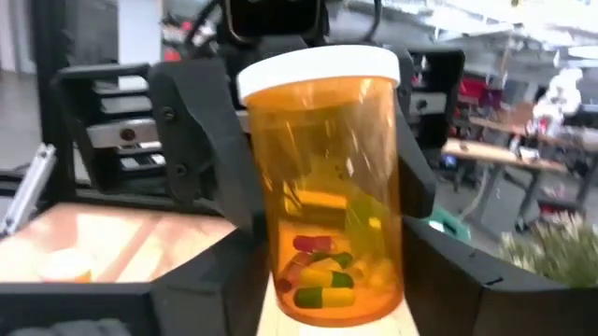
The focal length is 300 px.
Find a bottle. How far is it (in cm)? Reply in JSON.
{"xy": [326, 187], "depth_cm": 8.0}
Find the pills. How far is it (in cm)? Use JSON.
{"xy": [313, 271], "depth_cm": 8.0}
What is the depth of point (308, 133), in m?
0.079
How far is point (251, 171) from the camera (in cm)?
8.8
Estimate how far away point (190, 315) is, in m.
0.045
